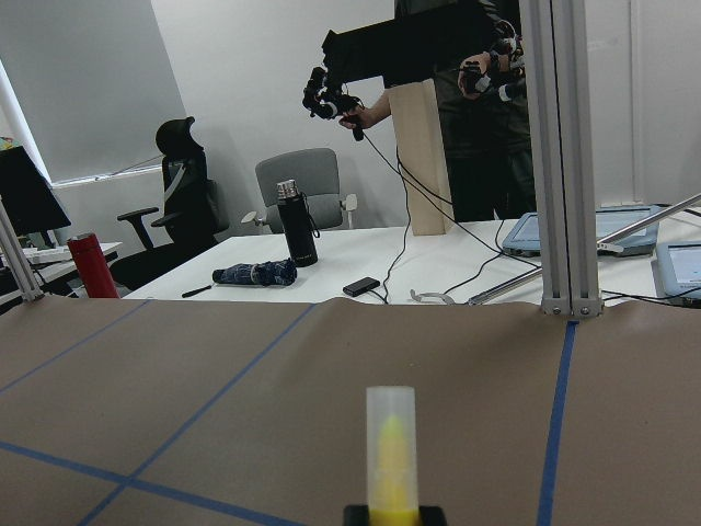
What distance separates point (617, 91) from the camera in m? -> In this image, the depth of point (617, 91) is roughly 2.19 metres.
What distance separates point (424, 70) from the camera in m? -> In this image, the depth of point (424, 70) is roughly 1.21 metres.
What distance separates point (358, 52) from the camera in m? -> In this image, the depth of point (358, 52) is roughly 1.25 metres.
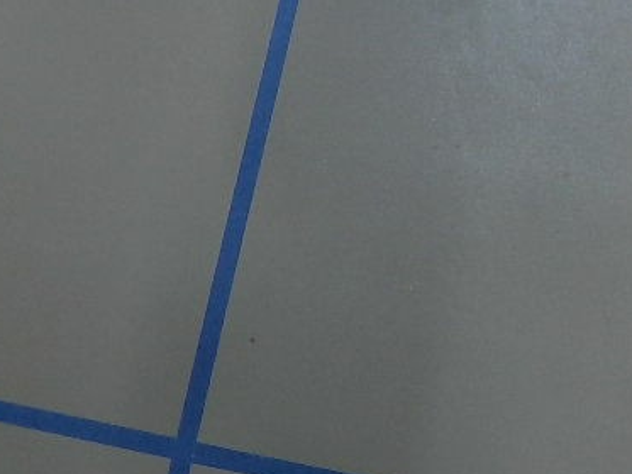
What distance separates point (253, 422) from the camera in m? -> In this image, the depth of point (253, 422) is roughly 0.38 metres.
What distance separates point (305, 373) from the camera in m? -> In this image, the depth of point (305, 373) is roughly 0.38 metres.
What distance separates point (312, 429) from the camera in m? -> In this image, the depth of point (312, 429) is roughly 0.38 metres.
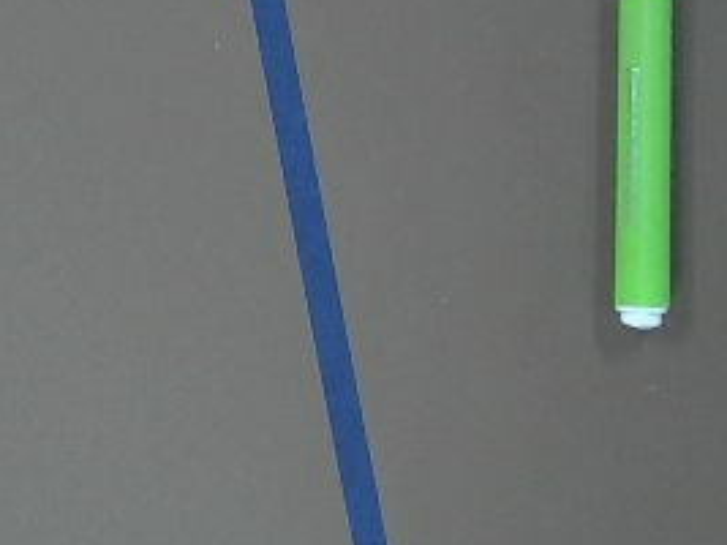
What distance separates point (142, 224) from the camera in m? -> In this image, the depth of point (142, 224) is roughly 0.38 metres.
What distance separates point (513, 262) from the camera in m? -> In this image, the depth of point (513, 262) is roughly 0.38 metres.
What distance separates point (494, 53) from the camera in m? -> In this image, the depth of point (494, 53) is roughly 0.38 metres.
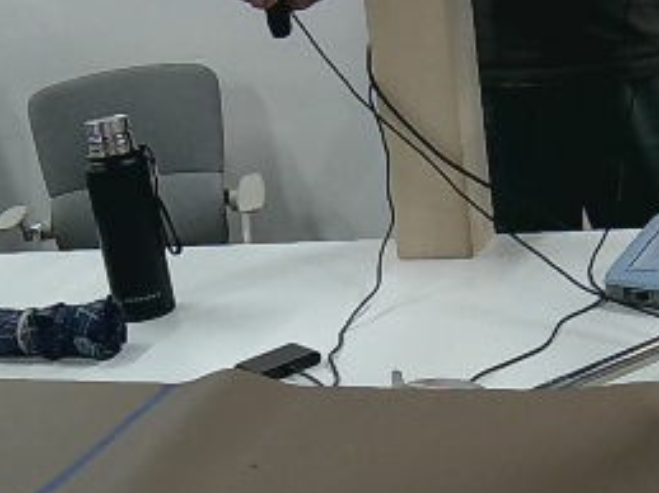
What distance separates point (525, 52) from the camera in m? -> In this image, the depth of point (525, 52) is roughly 1.69 metres.
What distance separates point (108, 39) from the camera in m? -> In this image, the depth of point (108, 39) is roughly 2.94 metres.
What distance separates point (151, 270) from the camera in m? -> In this image, the depth of point (151, 270) is roughly 1.33 metres.
